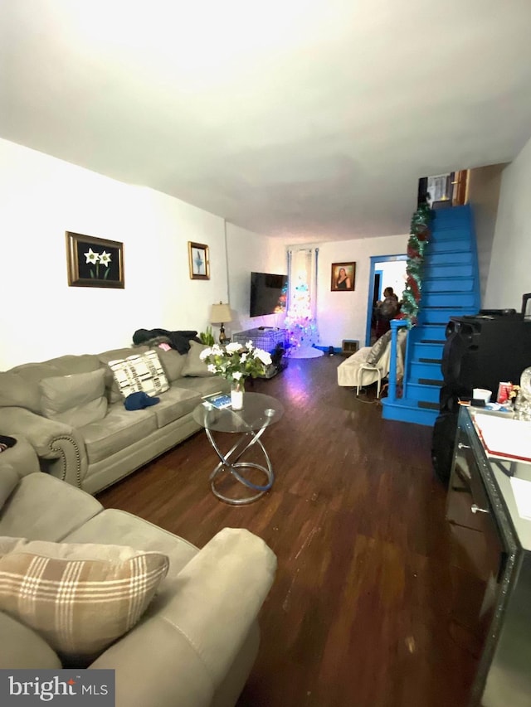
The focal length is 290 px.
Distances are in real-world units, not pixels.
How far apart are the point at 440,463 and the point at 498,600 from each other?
4.51ft

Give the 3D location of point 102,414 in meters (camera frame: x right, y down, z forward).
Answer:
(-1.27, 0.48, 2.28)

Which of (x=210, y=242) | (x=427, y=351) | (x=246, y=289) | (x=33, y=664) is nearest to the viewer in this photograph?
(x=33, y=664)

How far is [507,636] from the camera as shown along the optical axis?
32.1 inches

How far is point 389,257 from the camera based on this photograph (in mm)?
6020

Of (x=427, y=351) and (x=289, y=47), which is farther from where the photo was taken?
(x=427, y=351)

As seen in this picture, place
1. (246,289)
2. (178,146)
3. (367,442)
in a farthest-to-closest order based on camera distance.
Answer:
1. (246,289)
2. (367,442)
3. (178,146)

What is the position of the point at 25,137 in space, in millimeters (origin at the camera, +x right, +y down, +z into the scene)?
(-1802, -1624, 2191)

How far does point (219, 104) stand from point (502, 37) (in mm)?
1448

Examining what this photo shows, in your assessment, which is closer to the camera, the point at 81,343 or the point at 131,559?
the point at 131,559

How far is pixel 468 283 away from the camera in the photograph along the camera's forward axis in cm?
340

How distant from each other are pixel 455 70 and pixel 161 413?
2881 millimetres

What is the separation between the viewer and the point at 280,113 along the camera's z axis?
187 centimetres

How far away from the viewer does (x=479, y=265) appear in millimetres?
3629

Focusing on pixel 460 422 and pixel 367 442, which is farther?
pixel 367 442

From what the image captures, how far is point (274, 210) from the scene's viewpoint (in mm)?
4086

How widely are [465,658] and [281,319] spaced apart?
19.9 feet

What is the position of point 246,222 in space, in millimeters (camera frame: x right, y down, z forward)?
(-320, -2152, 4797)

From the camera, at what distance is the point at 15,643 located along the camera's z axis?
520mm

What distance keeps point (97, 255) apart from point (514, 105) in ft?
11.5

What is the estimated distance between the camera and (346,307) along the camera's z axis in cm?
657

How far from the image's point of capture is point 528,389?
1.38 meters

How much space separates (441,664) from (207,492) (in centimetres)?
147
